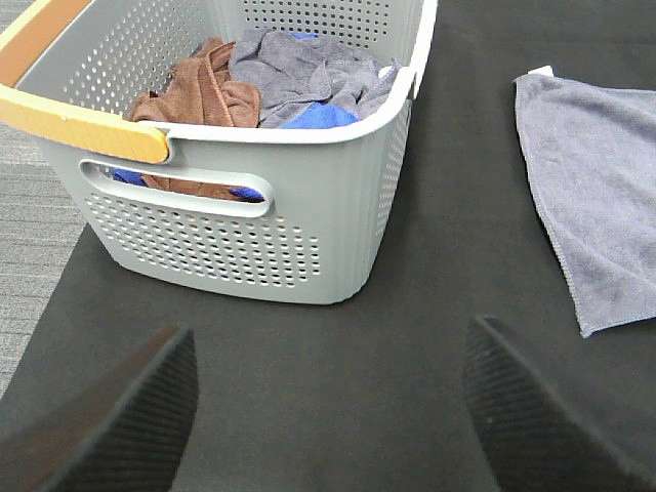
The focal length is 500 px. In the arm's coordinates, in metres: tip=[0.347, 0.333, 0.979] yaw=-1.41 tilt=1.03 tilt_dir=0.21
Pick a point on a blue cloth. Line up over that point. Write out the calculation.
Blue cloth: at (320, 117)
Where the gripper would land: below the image
Gap right in the image ≈ -0.016 m
Gap up in the image ≈ 0.323 m
Image right, in the arm's axes = (cos(yaw), sin(yaw)) = (cos(-1.41), sin(-1.41)) = (0.160, -0.987)
Image up, in the arm's axes = (-sin(yaw), cos(yaw)) = (0.987, 0.160)
Move = gap right * image right + gap up * image up = -0.016 * (0.160, -0.987) + 0.323 * (0.987, 0.160) = (0.316, 0.067) m
New position = tip + move = (0.347, 0.333) + (0.316, 0.067) = (0.663, 0.400) m
Distance to move = sqrt(0.316^2 + 0.067^2) = 0.323 m
Lined up already (within 0.02 m)? 0.323 >= 0.02, so no
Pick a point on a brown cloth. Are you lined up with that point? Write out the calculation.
Brown cloth: at (201, 96)
Where the gripper would land: below the image
Gap right in the image ≈ -0.130 m
Gap up in the image ≈ 0.351 m
Image right, in the arm's axes = (cos(yaw), sin(yaw)) = (cos(-1.41), sin(-1.41)) = (0.160, -0.987)
Image up, in the arm's axes = (-sin(yaw), cos(yaw)) = (0.987, 0.160)
Move = gap right * image right + gap up * image up = -0.130 * (0.160, -0.987) + 0.351 * (0.987, 0.160) = (0.326, 0.184) m
New position = tip + move = (0.347, 0.333) + (0.326, 0.184) = (0.673, 0.517) m
Distance to move = sqrt(0.326^2 + 0.184^2) = 0.374 m
Lined up (within 0.02 m)? 0.374 >= 0.02, so no
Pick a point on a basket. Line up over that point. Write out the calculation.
Basket: at (78, 58)
Where the gripper would land: below the image
Gap right in the image ≈ -0.199 m
Gap up in the image ≈ 0.297 m
Image right, in the arm's axes = (cos(yaw), sin(yaw)) = (cos(-1.41), sin(-1.41)) = (0.160, -0.987)
Image up, in the arm's axes = (-sin(yaw), cos(yaw)) = (0.987, 0.160)
Move = gap right * image right + gap up * image up = -0.199 * (0.160, -0.987) + 0.297 * (0.987, 0.160) = (0.261, 0.244) m
New position = tip + move = (0.347, 0.333) + (0.261, 0.244) = (0.608, 0.577) m
Distance to move = sqrt(0.261^2 + 0.244^2) = 0.357 m
Lined up already (within 0.02 m)? 0.357 >= 0.02, so no
